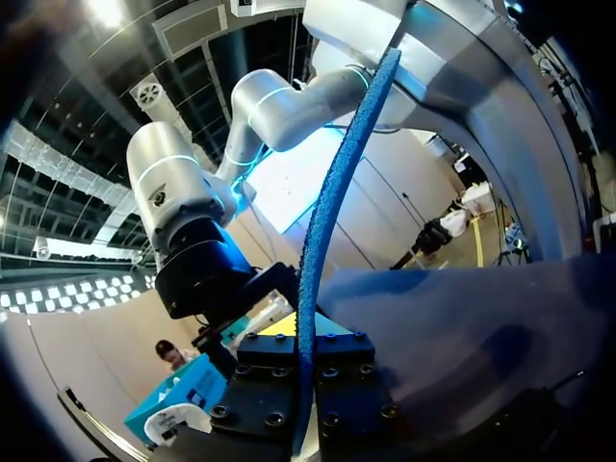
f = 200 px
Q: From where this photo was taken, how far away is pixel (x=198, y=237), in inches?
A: 6.5
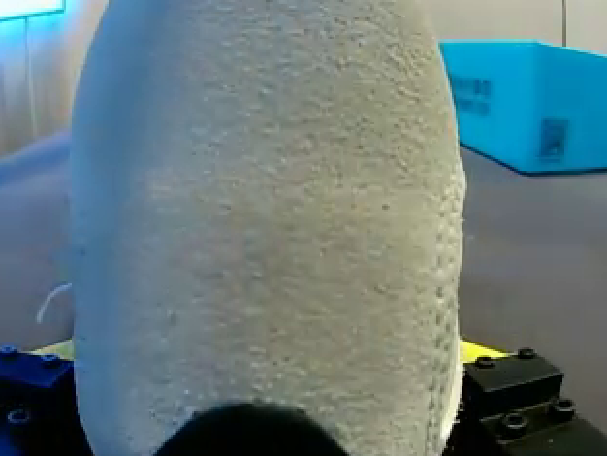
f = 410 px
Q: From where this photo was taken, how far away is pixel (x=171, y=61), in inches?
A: 2.3
